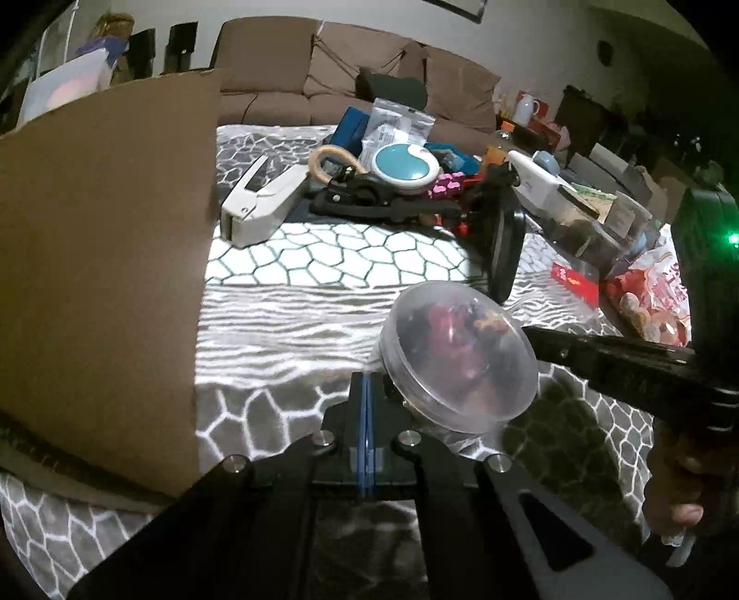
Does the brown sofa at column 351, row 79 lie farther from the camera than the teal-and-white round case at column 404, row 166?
yes
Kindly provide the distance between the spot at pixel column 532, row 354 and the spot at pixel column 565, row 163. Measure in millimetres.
Around 2698mm, point to point.
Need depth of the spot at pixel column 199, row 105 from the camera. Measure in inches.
Around 4.8in.
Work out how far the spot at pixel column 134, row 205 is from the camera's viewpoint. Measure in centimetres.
It's about 7.0cm away.
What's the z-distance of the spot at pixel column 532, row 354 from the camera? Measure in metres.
It's about 0.128m away.
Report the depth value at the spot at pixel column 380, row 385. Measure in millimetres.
Its depth is about 111mm.
